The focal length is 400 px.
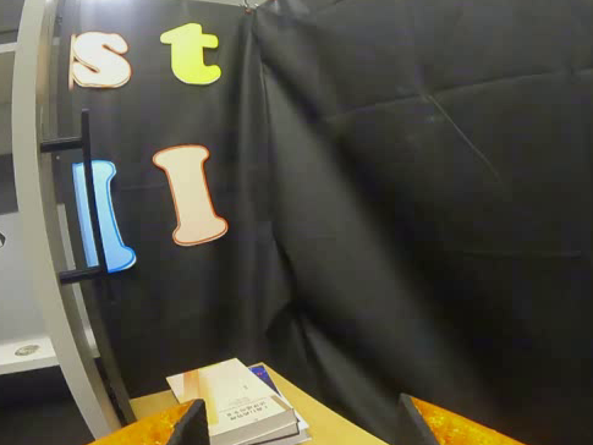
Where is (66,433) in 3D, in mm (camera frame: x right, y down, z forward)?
(-384, 390, 471)

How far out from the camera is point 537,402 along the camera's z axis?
636mm

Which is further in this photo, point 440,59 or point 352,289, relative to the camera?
point 352,289

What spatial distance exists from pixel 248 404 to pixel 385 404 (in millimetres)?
522

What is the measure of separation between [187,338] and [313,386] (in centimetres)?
45.2

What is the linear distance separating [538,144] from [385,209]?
0.411 m

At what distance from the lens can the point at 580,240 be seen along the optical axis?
0.551 meters

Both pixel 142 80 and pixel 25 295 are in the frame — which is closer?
pixel 25 295

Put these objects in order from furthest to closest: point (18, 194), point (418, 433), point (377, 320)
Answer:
point (377, 320)
point (18, 194)
point (418, 433)

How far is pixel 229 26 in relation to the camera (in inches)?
47.75

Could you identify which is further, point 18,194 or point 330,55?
point 330,55

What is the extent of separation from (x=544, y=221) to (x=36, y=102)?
2.419ft

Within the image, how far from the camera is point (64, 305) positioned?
20.5cm

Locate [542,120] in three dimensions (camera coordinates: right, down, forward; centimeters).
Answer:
(43.1, -21.0, 56.7)

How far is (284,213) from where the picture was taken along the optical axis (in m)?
1.163

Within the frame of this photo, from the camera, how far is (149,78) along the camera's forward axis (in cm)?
103.0

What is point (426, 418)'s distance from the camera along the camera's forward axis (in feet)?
0.393

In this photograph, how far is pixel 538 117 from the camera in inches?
22.49

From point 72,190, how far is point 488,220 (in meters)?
0.707

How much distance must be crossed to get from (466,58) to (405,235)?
18.54 inches

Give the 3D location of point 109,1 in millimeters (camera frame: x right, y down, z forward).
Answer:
(-587, -801, 942)

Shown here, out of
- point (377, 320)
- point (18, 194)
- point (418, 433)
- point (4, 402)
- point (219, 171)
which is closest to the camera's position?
point (418, 433)

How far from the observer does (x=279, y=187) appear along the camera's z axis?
117.5cm
